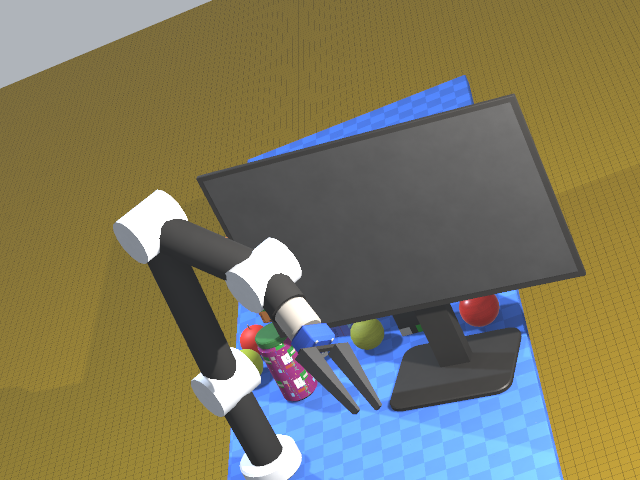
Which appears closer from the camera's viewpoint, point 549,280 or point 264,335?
point 549,280

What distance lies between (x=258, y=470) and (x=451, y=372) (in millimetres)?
365

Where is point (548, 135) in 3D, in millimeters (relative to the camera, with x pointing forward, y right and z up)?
(4812, 720, 329)

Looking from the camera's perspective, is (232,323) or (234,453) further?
(232,323)

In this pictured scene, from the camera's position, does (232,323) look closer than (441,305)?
No

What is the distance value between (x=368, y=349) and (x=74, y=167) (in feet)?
12.033

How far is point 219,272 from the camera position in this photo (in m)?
2.266

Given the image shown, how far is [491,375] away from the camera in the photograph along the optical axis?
99.87 inches

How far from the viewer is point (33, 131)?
6.776m

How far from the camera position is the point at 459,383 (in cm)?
255.5

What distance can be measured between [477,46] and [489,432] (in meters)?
3.330

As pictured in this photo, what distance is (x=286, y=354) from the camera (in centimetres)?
267.3

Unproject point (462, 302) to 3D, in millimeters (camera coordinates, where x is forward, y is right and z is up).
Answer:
(2664, 248, -109)

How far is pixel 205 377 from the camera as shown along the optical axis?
2.458 m

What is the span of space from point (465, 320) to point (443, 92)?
99.1cm

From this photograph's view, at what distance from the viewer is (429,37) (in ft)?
19.147

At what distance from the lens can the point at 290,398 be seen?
8.926ft
